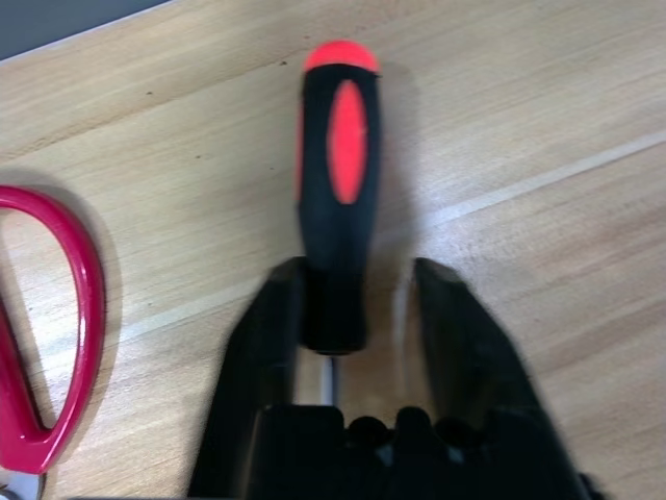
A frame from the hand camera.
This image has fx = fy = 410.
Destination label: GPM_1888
- Tell me which of point <335, 311> and point <63, 174> is more distant from the lens. Format: JSON
- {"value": "point <63, 174>"}
- What's the camera's distance to the screwdriver at <339, 198>, in inches? Format: JSON
- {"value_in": 4.2}
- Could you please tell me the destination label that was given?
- GPM_1888
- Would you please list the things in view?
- Screwdriver, scissors, gripper fingers, wooden surface
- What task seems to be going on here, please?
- Picking up a screwdriver
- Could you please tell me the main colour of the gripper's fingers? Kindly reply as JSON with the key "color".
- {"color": "black"}
- Let me check the distance from point <63, 174> to the screwdriver at <339, 198>. Use inches. Format: JSON
- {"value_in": 3.6}
